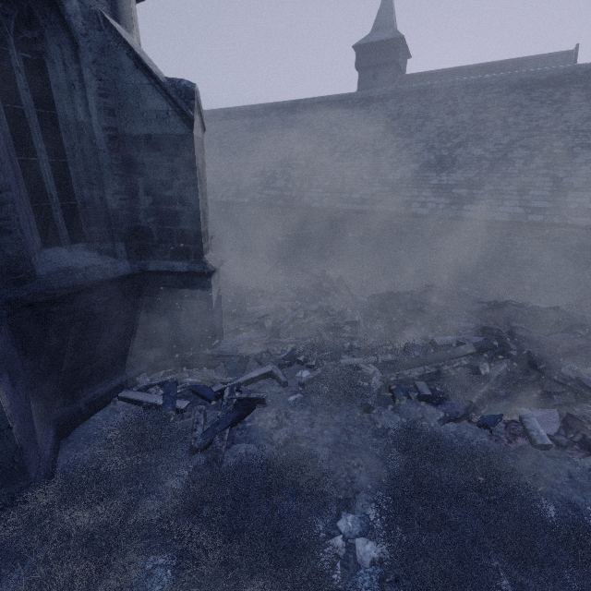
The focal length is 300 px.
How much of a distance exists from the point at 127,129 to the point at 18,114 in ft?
4.52

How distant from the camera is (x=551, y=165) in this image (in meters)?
11.1

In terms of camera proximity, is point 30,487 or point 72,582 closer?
point 72,582

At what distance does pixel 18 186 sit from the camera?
4.07m

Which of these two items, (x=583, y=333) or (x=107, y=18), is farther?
(x=583, y=333)

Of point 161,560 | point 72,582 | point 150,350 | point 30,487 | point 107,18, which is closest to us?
point 72,582

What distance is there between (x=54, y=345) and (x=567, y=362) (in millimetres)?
9555

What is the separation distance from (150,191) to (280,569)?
18.8 ft

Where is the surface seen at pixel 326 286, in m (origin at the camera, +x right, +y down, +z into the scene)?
(1.19, -0.34, 11.32)

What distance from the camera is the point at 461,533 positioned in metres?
3.27

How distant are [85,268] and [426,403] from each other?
649 cm

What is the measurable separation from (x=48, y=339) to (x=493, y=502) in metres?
6.40

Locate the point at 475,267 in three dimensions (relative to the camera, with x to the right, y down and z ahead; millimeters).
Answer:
(7137, -1119, 11742)

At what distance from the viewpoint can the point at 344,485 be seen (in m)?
4.03

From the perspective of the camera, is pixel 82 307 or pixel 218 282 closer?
pixel 82 307

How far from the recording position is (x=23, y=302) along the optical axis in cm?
394

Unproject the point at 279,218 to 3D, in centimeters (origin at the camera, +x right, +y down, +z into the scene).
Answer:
(-84, -402, 1542)

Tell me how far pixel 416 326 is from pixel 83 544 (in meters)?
7.28

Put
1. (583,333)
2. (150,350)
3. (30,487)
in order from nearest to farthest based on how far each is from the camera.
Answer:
(30,487) → (150,350) → (583,333)

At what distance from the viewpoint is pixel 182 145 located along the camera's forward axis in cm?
500

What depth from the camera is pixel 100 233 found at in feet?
16.8

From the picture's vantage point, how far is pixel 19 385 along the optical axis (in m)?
3.82

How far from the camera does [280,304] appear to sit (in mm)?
8844
